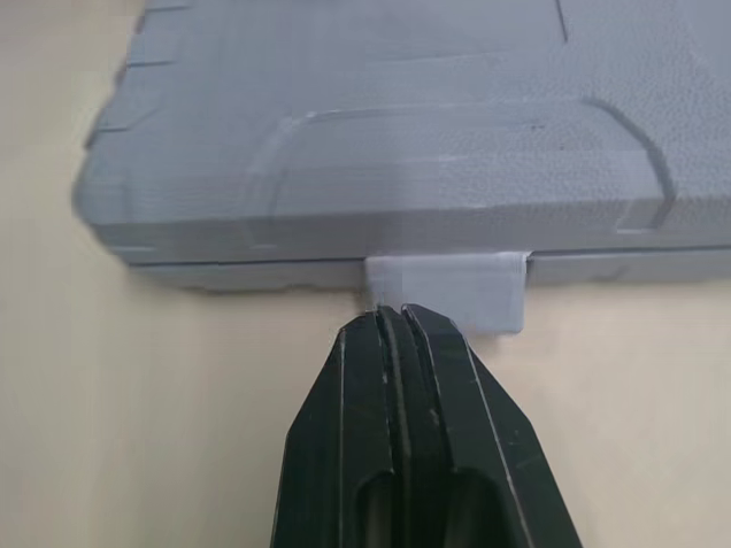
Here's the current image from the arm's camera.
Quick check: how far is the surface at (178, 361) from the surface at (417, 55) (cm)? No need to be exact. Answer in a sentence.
A string stretched from the surface at (178, 361) to the surface at (417, 55) would measure 10 cm.
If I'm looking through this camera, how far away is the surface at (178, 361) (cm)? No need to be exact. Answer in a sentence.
The camera is separated from the surface at (178, 361) by 12 cm.
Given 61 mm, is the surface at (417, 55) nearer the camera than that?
no
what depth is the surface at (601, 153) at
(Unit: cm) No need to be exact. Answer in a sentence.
The depth of the surface at (601, 153) is 9 cm.
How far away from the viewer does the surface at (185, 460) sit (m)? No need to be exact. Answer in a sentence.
The depth of the surface at (185, 460) is 0.11 m.
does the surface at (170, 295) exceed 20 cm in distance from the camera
no
